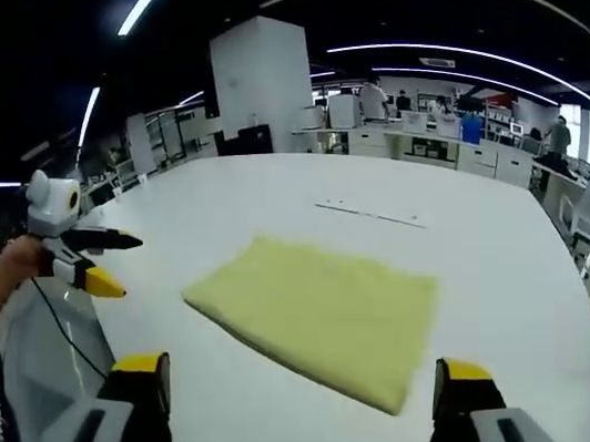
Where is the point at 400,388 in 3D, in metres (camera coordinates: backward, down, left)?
(-0.179, 0.172, -0.112)

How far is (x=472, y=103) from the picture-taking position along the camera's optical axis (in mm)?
3743

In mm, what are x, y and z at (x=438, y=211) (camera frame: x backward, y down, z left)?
(-521, -36, -369)

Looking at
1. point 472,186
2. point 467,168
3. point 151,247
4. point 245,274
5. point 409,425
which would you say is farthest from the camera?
point 467,168

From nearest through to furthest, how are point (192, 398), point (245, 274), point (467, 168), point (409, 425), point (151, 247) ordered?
point (409, 425), point (192, 398), point (245, 274), point (151, 247), point (467, 168)

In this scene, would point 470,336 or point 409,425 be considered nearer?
point 409,425

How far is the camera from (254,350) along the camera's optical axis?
25.2cm

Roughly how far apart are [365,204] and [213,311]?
1.488 feet

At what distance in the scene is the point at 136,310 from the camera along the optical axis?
33.0 cm

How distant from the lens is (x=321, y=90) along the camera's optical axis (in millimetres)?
5604

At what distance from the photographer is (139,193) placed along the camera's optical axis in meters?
1.245

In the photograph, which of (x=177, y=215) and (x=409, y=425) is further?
(x=177, y=215)

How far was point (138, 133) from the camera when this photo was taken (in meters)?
4.708

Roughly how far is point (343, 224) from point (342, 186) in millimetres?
254

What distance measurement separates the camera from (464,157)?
1715mm

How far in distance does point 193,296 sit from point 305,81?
351.7cm

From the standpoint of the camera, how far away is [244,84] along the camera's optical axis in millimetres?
2687

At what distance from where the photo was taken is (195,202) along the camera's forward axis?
804 millimetres

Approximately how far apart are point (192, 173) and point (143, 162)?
5062mm

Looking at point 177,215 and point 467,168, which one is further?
point 467,168

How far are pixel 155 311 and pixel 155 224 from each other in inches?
17.79

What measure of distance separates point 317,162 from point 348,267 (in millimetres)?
787

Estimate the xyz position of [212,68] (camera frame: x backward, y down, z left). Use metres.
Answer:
(-2.799, -2.346, 1.222)
